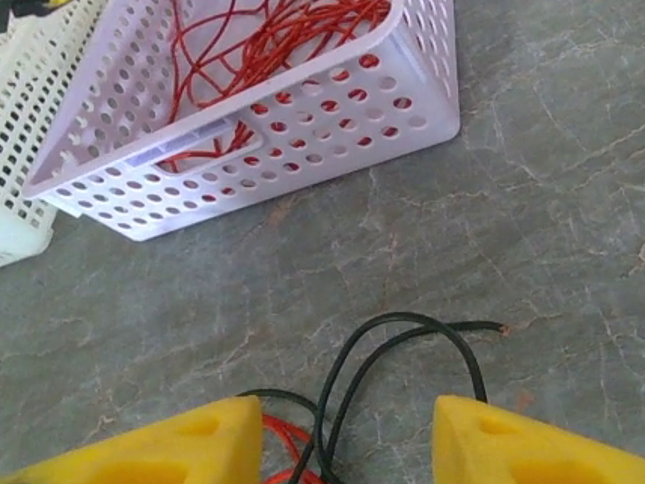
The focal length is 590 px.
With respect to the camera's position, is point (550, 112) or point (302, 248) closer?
point (550, 112)

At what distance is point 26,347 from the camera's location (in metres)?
0.42

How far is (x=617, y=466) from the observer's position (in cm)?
6.8

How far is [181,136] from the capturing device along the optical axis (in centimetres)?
28.9

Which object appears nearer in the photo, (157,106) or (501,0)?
(501,0)

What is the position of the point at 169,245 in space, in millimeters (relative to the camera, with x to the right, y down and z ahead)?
(-98, 1, 385)

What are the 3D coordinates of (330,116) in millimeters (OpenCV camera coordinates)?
(4, -59, 273)

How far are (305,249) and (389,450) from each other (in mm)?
116

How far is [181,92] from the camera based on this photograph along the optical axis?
1.510 ft

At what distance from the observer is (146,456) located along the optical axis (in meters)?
0.07

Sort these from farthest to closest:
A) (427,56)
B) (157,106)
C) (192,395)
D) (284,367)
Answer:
(157,106) → (192,395) → (284,367) → (427,56)

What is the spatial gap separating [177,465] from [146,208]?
30.3cm

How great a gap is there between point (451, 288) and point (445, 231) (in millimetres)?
29

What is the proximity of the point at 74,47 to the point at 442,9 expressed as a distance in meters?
0.36

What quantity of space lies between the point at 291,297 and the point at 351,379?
0.197ft

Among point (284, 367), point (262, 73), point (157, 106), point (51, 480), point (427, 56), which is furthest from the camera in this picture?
point (157, 106)

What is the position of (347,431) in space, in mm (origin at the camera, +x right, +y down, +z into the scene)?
(10, 78, 246)

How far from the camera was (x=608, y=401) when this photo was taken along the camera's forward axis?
0.640 ft

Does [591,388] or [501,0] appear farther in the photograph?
[501,0]

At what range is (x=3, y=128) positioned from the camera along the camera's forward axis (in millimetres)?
441

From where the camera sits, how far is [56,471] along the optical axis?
7.0cm

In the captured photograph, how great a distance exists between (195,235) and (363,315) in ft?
0.49

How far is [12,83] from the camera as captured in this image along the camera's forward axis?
0.45 m
